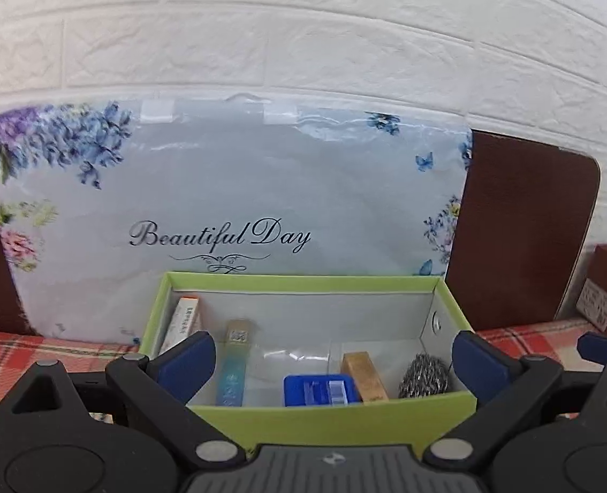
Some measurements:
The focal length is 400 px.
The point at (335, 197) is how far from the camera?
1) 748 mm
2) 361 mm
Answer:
2
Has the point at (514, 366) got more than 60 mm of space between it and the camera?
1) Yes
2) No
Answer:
1
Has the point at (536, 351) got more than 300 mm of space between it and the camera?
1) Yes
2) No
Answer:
1
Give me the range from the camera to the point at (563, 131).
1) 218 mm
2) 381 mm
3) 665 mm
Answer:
2
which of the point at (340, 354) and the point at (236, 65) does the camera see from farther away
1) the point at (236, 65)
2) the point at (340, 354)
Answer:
2
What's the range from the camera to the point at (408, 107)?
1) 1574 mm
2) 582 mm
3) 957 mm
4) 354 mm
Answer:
4
